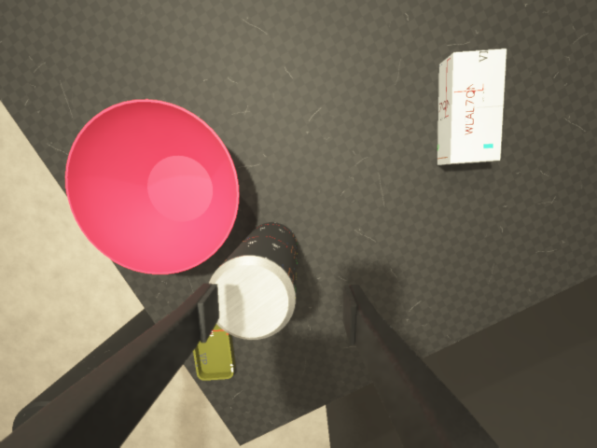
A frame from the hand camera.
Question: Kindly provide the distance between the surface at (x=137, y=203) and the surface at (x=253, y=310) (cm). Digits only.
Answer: 19

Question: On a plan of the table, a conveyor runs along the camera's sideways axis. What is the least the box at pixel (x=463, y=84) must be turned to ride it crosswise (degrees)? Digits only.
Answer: 6

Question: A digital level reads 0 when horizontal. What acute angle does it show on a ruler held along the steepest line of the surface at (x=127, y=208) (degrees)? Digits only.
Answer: 49

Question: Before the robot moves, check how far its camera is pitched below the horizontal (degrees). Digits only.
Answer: 81

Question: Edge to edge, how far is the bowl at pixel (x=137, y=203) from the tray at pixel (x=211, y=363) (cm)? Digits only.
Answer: 9

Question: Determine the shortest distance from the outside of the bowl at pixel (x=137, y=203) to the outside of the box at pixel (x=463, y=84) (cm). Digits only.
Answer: 19

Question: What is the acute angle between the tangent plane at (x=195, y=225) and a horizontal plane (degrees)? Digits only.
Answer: 45

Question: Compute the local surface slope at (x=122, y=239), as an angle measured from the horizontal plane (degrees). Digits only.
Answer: 57

